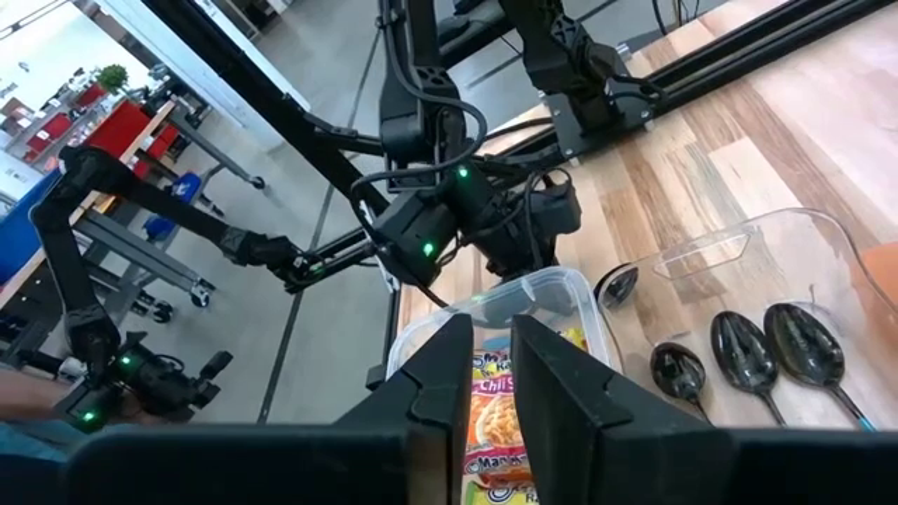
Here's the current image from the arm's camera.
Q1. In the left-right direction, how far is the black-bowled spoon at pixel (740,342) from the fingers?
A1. That's 22.6 centimeters right.

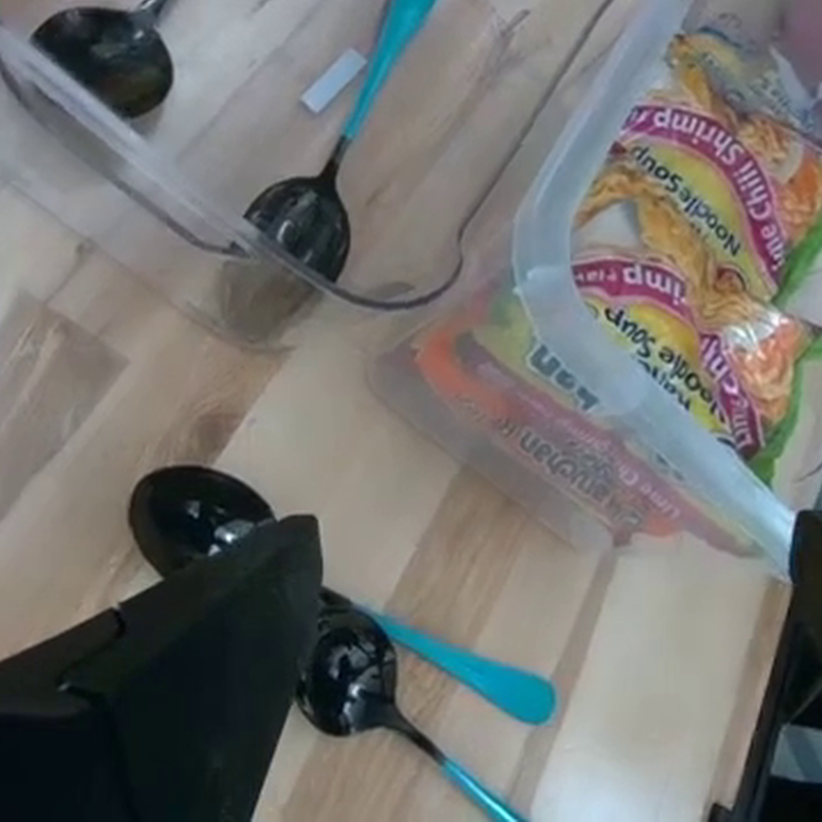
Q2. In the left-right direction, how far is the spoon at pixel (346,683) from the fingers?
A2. That's 6.6 centimeters left.

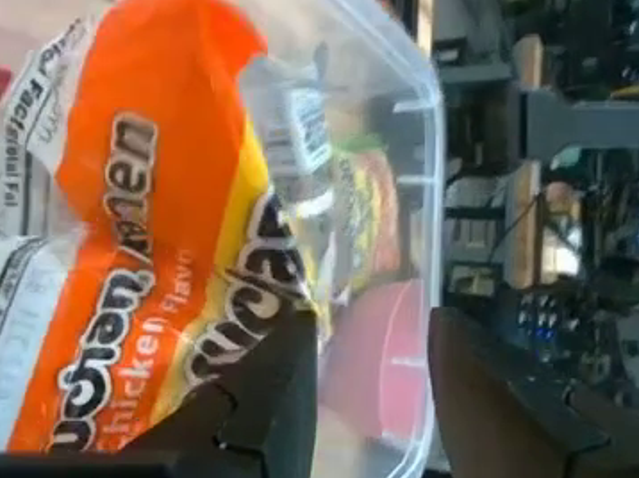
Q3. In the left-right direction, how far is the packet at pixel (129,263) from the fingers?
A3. That's 4.9 centimeters left.

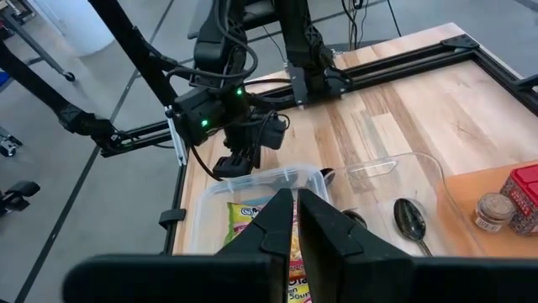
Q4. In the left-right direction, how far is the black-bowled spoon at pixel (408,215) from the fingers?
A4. That's 20.7 centimeters right.

